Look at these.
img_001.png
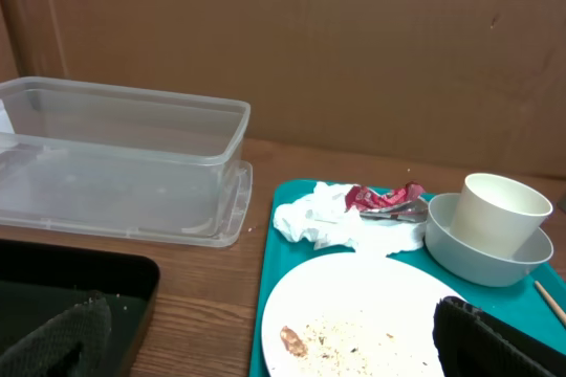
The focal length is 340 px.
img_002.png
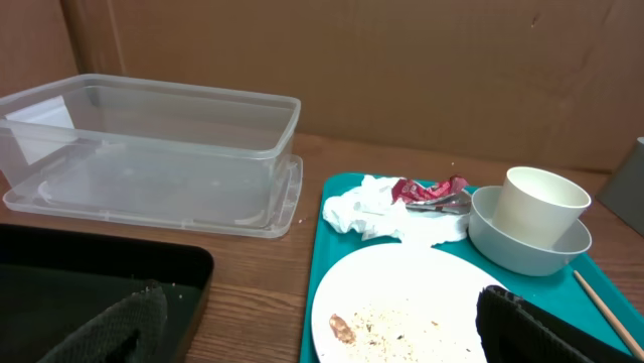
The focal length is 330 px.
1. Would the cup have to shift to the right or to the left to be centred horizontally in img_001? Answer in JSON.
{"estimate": "left"}
